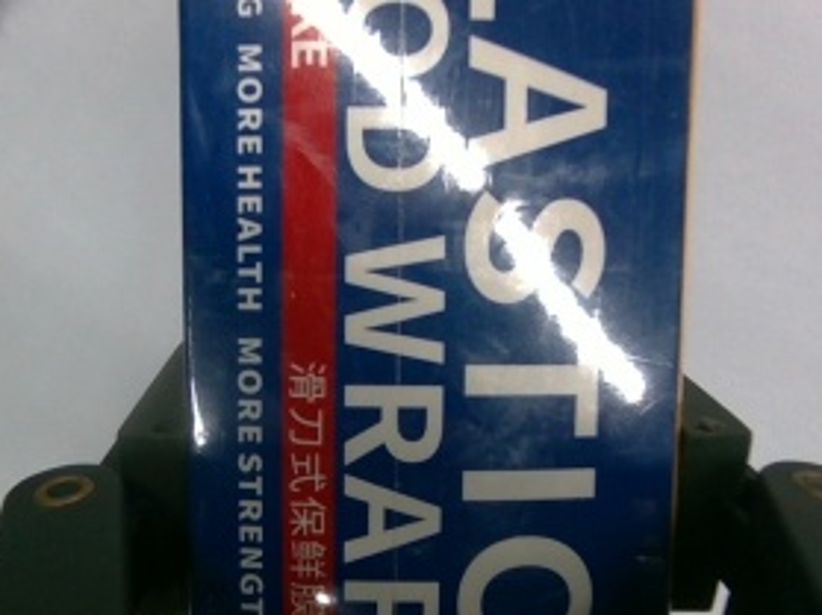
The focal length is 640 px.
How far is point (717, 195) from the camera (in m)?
0.195
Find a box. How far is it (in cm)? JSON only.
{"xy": [440, 339], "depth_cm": 6.5}
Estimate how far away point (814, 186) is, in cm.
19.7
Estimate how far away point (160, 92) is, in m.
0.185
